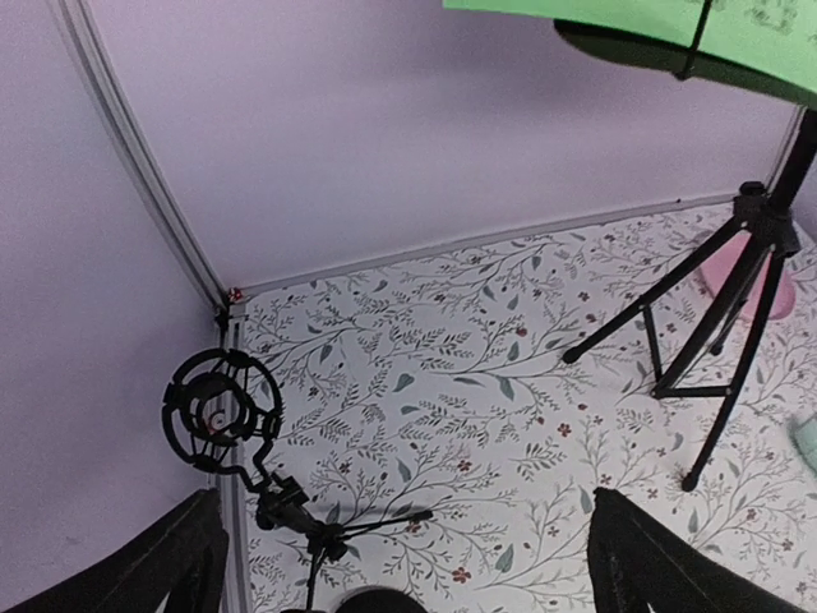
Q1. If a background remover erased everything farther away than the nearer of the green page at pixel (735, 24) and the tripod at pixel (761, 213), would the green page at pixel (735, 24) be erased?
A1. no

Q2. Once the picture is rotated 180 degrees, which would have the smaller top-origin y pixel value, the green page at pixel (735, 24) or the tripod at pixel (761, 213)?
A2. the tripod

